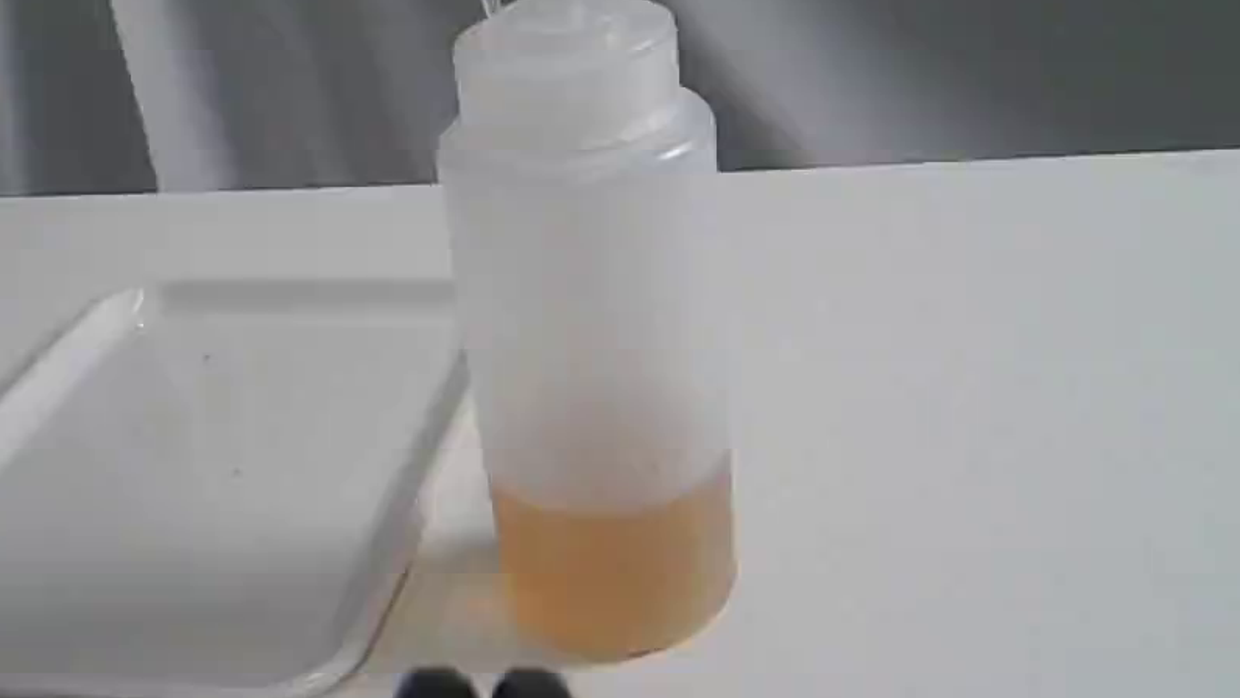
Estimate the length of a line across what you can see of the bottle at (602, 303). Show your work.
Real size ≈ 6.3 cm
Endpoints: (457, 310), (708, 298)
Apparent size = √((708 - 457)² + (310 - 298)²) = 251 px
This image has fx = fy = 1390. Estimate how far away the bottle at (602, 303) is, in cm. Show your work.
Depth = focal length × real size / apparent size = 1390 × 6.3 / 251 = 34.9 cm
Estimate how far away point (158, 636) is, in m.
0.431
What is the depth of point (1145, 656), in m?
0.385
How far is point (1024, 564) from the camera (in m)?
0.422
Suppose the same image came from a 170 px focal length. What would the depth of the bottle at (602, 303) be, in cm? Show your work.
Depth = focal length × real size / apparent size = 170 × 6.3 / 251 = 4.3 cm
